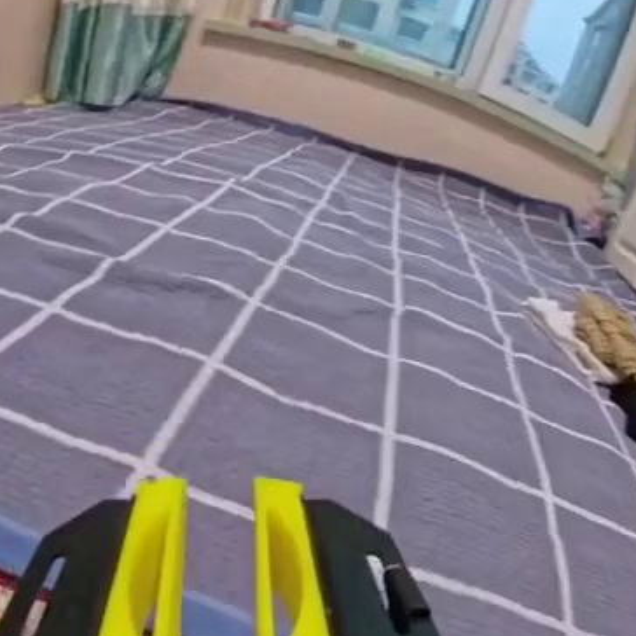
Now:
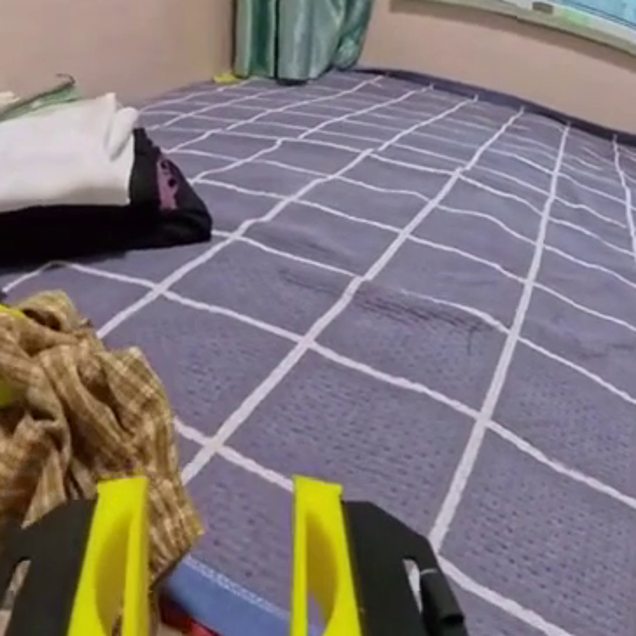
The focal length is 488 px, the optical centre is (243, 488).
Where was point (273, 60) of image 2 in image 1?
[81, 86]
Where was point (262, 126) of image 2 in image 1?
[57, 142]
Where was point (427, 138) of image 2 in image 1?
[211, 157]
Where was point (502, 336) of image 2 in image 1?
[242, 302]
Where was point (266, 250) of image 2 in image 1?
[31, 238]
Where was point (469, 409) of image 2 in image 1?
[199, 355]
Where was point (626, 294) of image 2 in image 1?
[376, 276]
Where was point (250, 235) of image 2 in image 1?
[19, 225]
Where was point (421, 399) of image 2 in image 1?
[154, 348]
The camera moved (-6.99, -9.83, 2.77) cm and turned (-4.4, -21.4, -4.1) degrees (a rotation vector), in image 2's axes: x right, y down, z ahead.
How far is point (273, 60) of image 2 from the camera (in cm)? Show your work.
Match in image 1: (81, 86)
Lens distortion: too large to triangulate
Estimated depth ≈ 149.9 cm
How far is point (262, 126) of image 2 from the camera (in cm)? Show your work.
Match in image 1: (57, 142)
Lens distortion: too large to triangulate
Estimated depth ≈ 107.5 cm
